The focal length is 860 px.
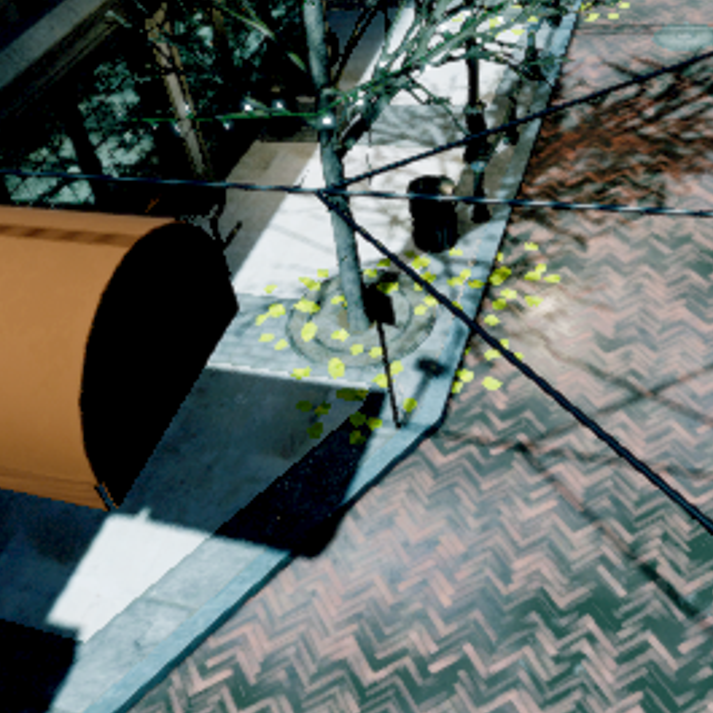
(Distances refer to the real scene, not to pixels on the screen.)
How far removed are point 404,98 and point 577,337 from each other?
635cm

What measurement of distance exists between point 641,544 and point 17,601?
611cm

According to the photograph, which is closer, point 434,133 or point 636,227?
point 636,227

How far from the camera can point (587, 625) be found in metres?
7.62

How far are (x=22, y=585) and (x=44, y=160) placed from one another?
193 inches

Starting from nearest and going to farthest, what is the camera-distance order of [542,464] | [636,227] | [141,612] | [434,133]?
[141,612] < [542,464] < [636,227] < [434,133]

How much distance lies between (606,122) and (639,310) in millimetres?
4369

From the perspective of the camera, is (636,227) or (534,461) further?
(636,227)

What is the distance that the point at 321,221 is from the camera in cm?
1241

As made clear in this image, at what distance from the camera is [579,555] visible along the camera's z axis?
8.13m

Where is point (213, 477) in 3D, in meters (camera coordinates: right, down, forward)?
(-1.55, 1.32, 9.28)

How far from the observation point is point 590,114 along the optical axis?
13655 millimetres

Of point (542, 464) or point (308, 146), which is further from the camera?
point (308, 146)

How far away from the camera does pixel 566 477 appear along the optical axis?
28.8 ft

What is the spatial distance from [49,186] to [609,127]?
826 cm

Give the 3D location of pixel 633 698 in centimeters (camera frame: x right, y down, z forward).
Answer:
(228, 282, 711)

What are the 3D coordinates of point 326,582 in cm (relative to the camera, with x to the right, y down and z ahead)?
(-29, 219, 831)

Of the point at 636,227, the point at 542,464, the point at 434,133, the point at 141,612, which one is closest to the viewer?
the point at 141,612

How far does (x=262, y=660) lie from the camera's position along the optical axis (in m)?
7.83

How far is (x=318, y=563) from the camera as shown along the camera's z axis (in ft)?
27.8

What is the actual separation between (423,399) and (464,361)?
0.85 m

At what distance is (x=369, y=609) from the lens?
316 inches

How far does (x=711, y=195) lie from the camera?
1173cm
